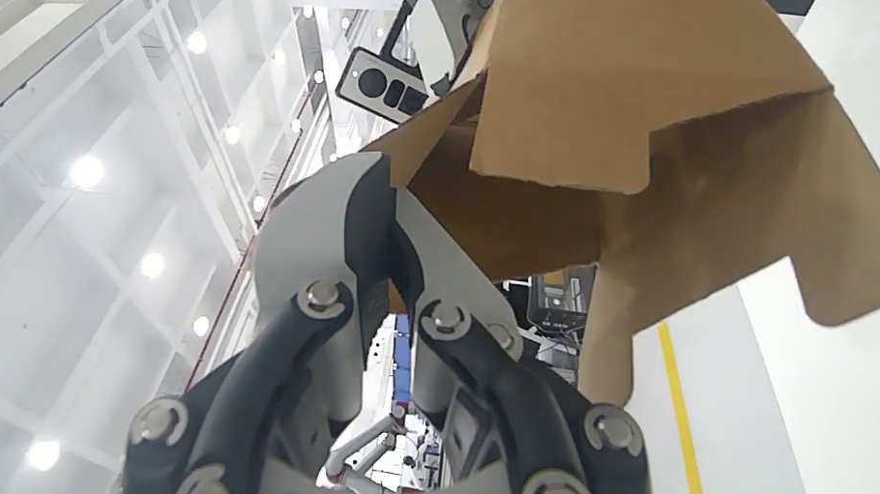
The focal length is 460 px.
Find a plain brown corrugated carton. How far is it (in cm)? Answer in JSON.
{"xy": [642, 122], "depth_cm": 10.0}
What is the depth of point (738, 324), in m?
1.544
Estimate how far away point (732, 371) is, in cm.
153.7
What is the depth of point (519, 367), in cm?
8.0
